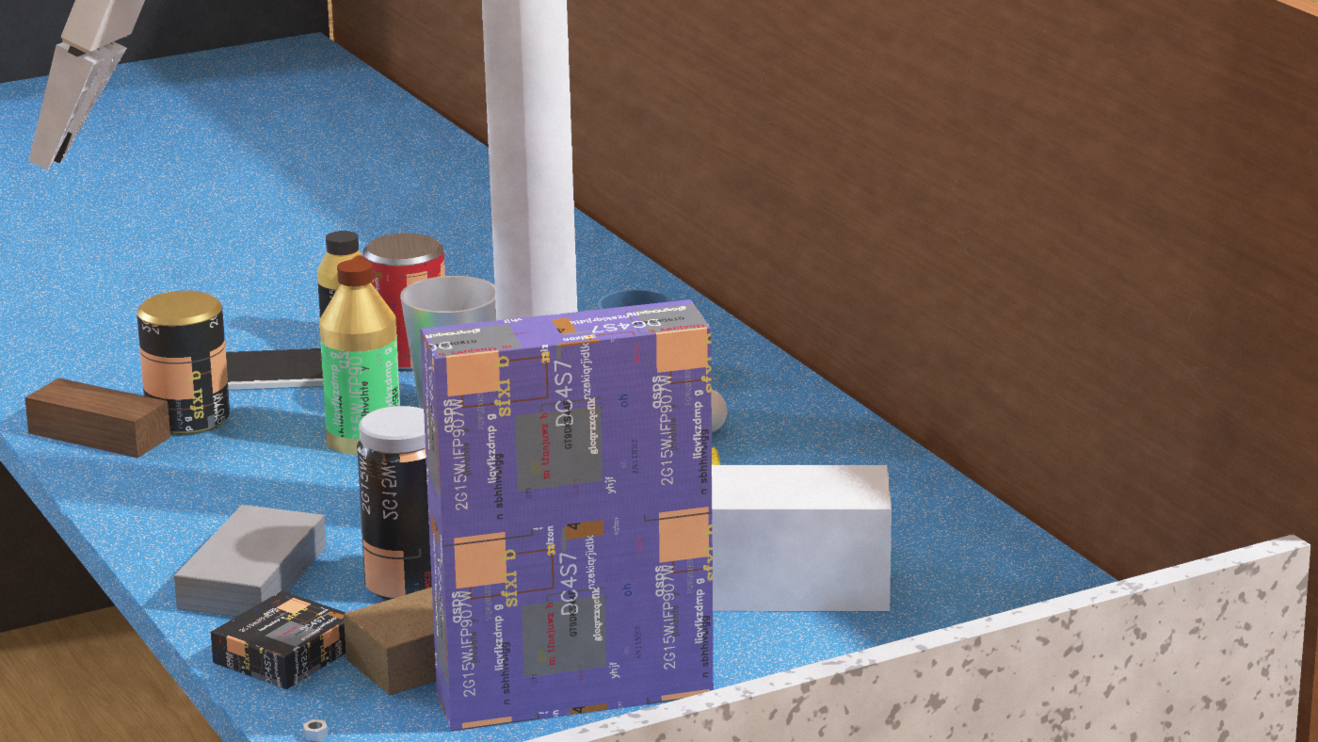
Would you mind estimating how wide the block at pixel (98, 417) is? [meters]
0.06 m

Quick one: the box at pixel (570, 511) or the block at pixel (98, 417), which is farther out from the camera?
the block

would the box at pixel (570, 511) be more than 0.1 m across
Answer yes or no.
yes

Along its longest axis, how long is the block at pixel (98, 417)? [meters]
0.13 m

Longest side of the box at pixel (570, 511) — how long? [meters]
0.30 m

